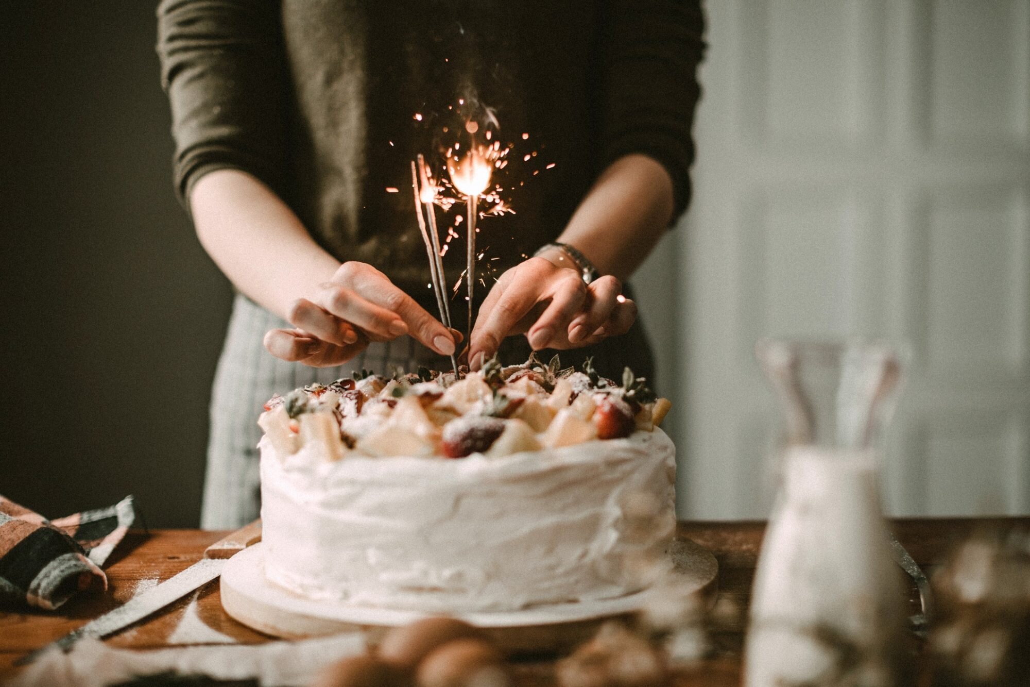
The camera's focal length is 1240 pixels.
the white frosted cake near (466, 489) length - 9in
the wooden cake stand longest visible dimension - 10in
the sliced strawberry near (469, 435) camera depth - 26in
